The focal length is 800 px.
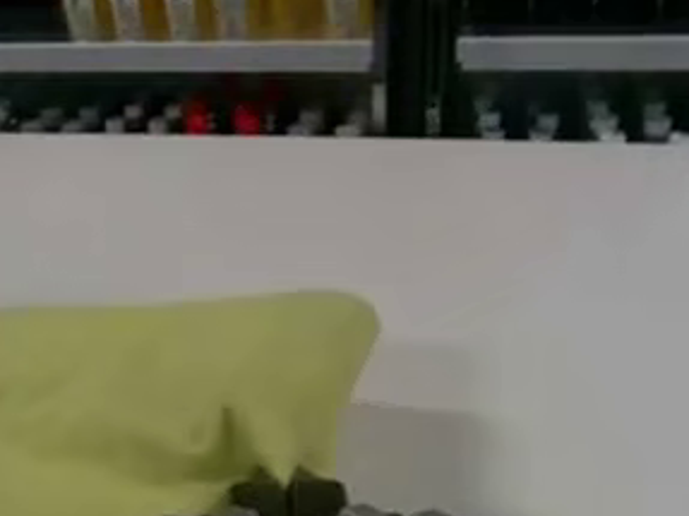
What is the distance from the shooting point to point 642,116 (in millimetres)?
1152

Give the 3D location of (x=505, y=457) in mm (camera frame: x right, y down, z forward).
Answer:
(59, 75, 300)

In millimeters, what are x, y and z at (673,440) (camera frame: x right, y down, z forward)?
(123, 69, 307)

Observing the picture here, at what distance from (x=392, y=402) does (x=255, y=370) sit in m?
0.063

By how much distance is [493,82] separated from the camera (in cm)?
122.9

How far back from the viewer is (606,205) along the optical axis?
47.0 cm

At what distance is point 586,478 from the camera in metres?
0.289

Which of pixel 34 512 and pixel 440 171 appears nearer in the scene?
pixel 34 512

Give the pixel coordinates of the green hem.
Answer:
(279, 438)

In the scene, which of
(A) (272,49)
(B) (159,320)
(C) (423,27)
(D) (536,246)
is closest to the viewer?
(B) (159,320)

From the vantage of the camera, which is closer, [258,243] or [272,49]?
[258,243]

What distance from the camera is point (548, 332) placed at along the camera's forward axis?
0.368 meters

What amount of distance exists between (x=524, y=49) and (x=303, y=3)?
0.931 feet

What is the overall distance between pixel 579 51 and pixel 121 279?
0.746 m

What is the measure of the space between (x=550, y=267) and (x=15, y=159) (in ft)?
1.243

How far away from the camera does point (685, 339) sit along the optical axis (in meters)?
0.361

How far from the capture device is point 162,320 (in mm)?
329

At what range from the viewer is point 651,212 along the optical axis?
46.2 cm
